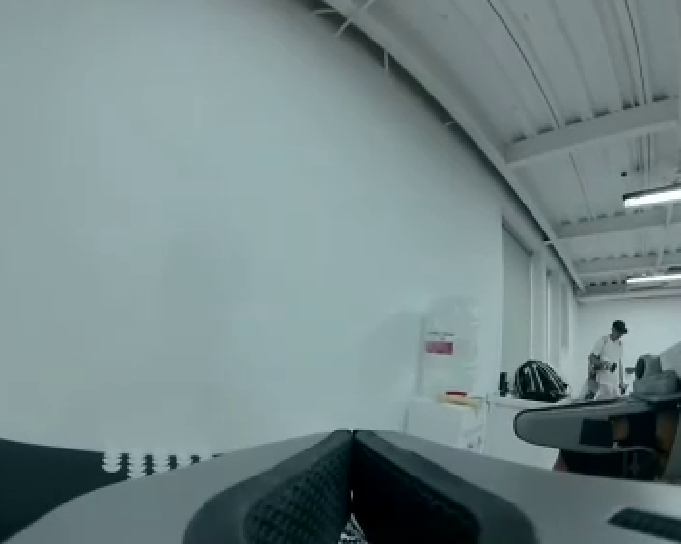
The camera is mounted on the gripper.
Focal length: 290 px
Input: How much farther away does point <579, 147> sit than point <272, 230>?
[A] 38.5 cm
[B] 78.4 cm
Output: B
Input: Report the depth value at point <186, 388>.
[A] 389.2 cm
[B] 76.9 cm
[C] 226.7 cm
[D] 132.0 cm
Output: B
Input: What depth would a depth sensor at the camera report for point <458, 380>?
[A] 122.4 cm
[B] 79.9 cm
Output: A
Input: What depth would a depth sensor at the camera report for point <234, 182>?
[A] 48.0 cm
[B] 96.6 cm
[C] 136.9 cm
[D] 68.1 cm
Output: B
